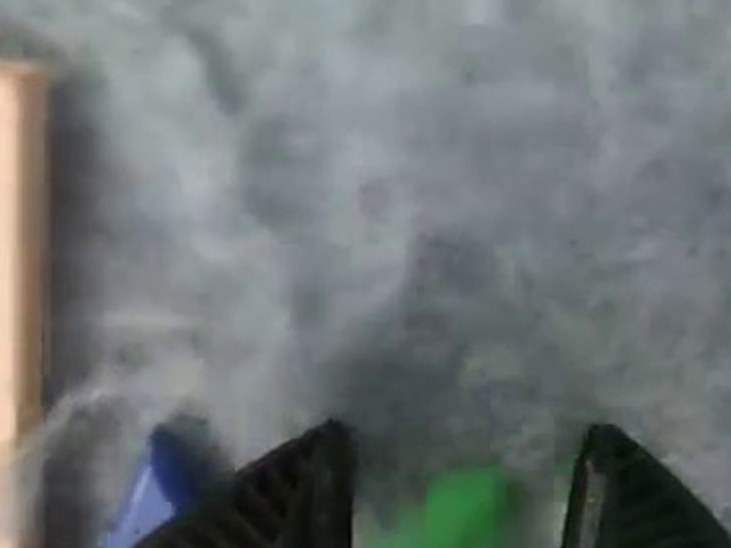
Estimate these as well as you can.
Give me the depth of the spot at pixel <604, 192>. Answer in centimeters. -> Somewhere near 11.0 cm.
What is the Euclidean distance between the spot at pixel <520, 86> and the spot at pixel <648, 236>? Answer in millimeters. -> I get 25 mm.
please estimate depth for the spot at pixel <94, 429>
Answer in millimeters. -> Approximately 121 mm.
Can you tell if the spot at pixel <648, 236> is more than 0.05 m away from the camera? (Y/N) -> Y
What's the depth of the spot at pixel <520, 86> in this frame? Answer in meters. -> Close to 0.106 m.
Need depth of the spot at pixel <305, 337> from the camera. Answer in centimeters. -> That's 11.6 cm.
